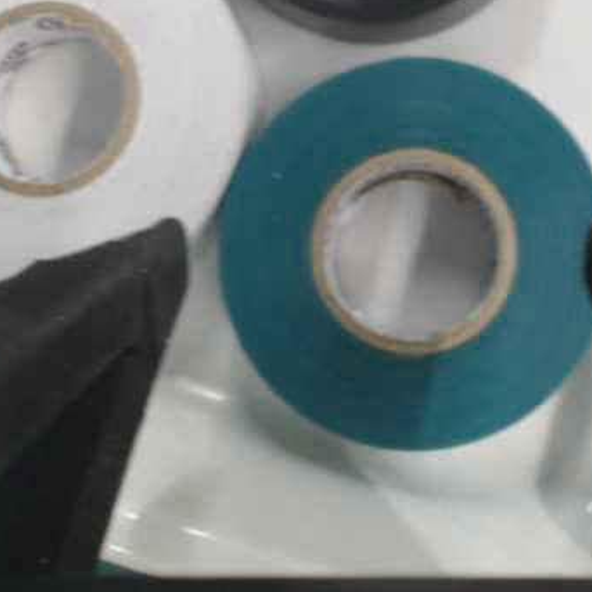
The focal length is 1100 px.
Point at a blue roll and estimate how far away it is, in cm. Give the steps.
Pixel: (393, 116)
Opposite edges: (395, 447), (424, 60)
Size in the image = sqrt((424 - 395)^2 + (447 - 60)^2) = 388 px
Actual size ≈ 7.0 cm
Depth = focal length * actual size / size in the image = 1100 * 7.0 / 388 = 19.8 cm
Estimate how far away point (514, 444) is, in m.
0.211
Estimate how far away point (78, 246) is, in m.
0.207
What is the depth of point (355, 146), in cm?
20.1
